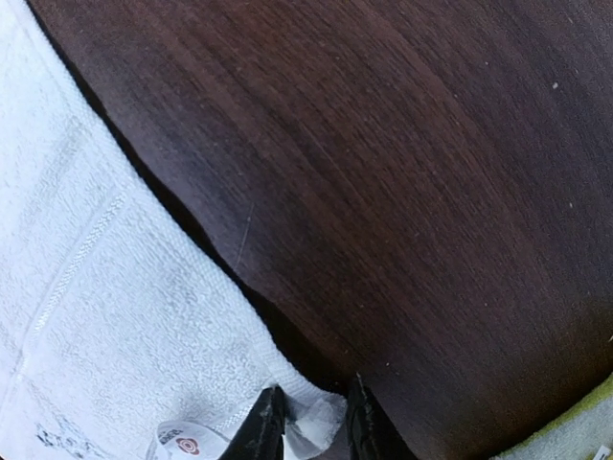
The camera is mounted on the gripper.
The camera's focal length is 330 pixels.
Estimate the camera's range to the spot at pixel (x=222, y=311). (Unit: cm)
Its depth is about 8.5 cm.

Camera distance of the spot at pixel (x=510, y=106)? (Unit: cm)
Depth: 7.5 cm.

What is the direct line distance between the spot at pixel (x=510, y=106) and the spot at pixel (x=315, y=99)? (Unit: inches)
2.2 in

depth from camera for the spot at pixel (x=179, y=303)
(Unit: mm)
Roughly 84 mm.

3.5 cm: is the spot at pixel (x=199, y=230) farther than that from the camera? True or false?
True.

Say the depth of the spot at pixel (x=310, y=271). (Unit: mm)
85 mm.

